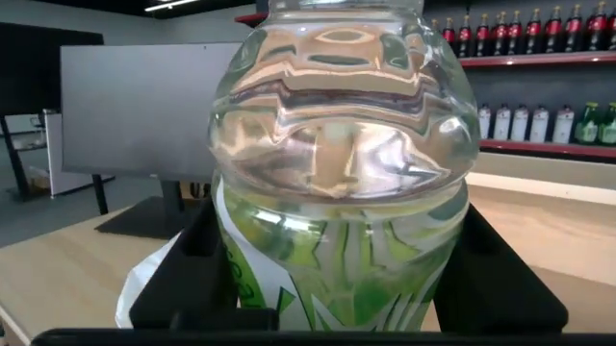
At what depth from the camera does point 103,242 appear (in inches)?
25.26

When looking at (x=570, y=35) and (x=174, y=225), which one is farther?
(x=570, y=35)

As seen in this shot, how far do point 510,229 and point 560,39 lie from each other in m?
1.59

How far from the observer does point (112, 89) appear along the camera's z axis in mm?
705

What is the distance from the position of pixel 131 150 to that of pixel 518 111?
1.90 m

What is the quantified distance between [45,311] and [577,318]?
28.74 inches

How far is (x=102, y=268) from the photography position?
0.55 meters

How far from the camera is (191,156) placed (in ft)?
2.18

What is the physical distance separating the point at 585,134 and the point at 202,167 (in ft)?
6.25

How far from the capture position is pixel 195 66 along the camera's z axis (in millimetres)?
645

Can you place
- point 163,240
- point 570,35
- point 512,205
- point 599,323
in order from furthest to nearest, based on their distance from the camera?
point 570,35 > point 163,240 > point 512,205 > point 599,323

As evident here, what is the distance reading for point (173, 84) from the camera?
0.67 m

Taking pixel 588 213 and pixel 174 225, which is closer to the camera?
pixel 588 213

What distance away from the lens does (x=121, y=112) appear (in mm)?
709

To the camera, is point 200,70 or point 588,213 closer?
point 588,213

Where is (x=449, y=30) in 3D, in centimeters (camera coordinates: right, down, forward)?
(84.0, -84.5, 184.4)

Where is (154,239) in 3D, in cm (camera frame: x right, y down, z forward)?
(-31.4, 13.7, 64.3)

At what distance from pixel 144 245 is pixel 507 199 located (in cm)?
67.2

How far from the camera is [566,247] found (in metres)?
0.50

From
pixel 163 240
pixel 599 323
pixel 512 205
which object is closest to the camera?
pixel 599 323

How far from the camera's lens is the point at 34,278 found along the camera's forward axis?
0.53 meters

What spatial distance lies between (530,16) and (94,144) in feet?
6.68

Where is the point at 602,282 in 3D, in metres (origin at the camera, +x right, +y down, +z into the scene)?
(0.452, 0.167, 0.481)
